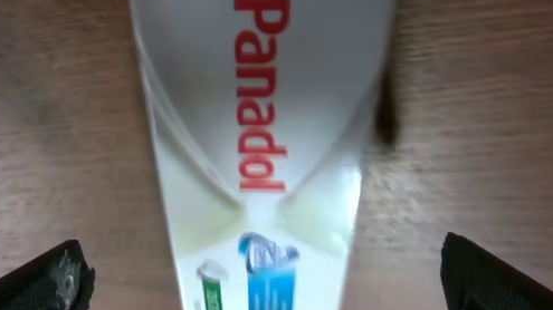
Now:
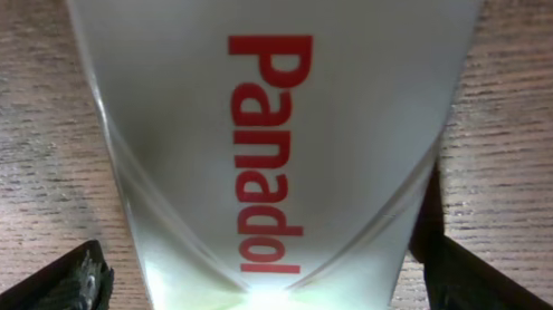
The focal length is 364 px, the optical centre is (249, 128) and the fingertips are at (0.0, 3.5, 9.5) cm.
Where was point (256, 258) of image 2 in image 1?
[251, 176]
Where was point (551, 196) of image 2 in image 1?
[482, 142]
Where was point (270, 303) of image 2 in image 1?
[262, 219]
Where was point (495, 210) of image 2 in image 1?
[441, 155]
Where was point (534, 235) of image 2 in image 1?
[472, 177]
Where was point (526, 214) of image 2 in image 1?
[465, 158]
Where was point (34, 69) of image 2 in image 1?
[77, 37]
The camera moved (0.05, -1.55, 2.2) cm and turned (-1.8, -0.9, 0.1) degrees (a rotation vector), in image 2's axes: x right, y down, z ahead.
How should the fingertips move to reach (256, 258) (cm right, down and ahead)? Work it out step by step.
In image 1: (251, 176)
Lens distortion: small
Corrected for the turn = (251, 176) rotated by (1.8, 0.9, -0.1) degrees = (257, 164)
Disparity in y = 164 - 258 = -94 px
Pixels from centre = 164 - 128 = 36 px
Depth = (focal length · move down - pixels from centre · move ahead) / disparity = (364 · (-1.55) - 36 · 2.2) / (-94) = (-564.2 - 79.2) / (-94) = -643.4 / (-94) = 6.8 cm
Right of the camera = (x - centre x) · depth / focal length = (256 - 249) · 6.8 / 364 = 0.1 cm
Down from the camera = (y - centre y) · depth / focal length = (258 - 128) · 6.8 / 364 = 2.4 cm
Offset = (right, down, depth) - fingertips = (0.1, 2.4, 6.8) - (0.0, 3.5, 9.5) = (0.1, -1.1, -2.7) cm
Between the fingers? no
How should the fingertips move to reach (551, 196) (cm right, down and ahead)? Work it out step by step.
In image 1: (482, 142)
Lens distortion: small
Corrected for the turn = (482, 142) rotated by (1.8, 0.9, -0.1) degrees = (490, 130)
Disparity in y = 130 - 196 = -66 px
Pixels from centre = 130 - 128 = 2 px
Depth = (focal length · move down - pixels from centre · move ahead) / disparity = (364 · (-1.55) - 2 · 2.2) / (-66) = (-564.2 - 4.4) / (-66) = -568.6 / (-66) = 8.6 cm
Right of the camera ≈ 7.3 cm
Down from the camera ≈ 1.7 cm
Offset = (right, down, depth) - fingertips = (7.3, 1.7, 8.6) - (0.0, 3.5, 9.5) = (7.3, -1.8, -0.9) cm
Between the fingers? no
